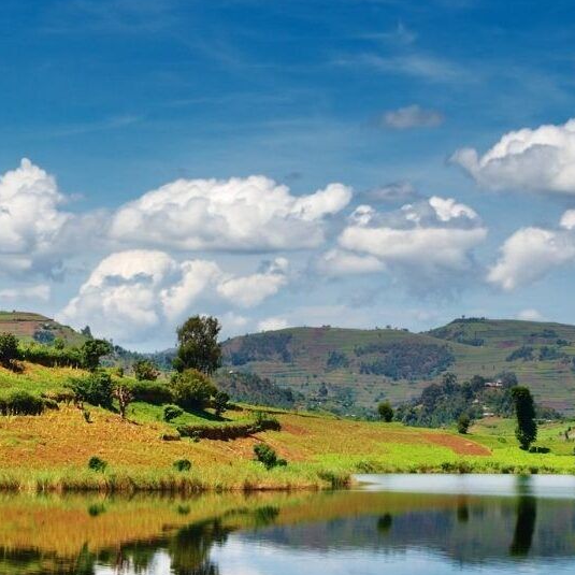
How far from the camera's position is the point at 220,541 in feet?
238

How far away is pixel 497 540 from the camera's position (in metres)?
79.5

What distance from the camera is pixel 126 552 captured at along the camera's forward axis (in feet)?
212

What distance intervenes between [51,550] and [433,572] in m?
20.4

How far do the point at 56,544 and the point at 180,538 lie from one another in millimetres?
8371

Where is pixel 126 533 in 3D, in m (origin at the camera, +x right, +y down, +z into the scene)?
(-9.92, 15.18, 73.31)

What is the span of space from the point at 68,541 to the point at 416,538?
2291cm

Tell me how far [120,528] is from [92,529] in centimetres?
206

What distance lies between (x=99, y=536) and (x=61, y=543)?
3.76 m

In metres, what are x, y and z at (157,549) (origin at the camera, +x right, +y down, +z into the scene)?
(-7.25, 14.65, 66.50)

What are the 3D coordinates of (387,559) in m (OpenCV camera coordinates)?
(5.51, 15.06, 66.80)

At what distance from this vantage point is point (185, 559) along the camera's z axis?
2502 inches

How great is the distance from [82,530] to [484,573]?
25.2m

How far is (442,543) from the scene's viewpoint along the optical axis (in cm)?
7623

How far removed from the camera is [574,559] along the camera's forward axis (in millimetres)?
70791

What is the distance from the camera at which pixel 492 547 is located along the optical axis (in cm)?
7507

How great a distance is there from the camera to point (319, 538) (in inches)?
2950

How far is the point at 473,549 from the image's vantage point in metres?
73.5
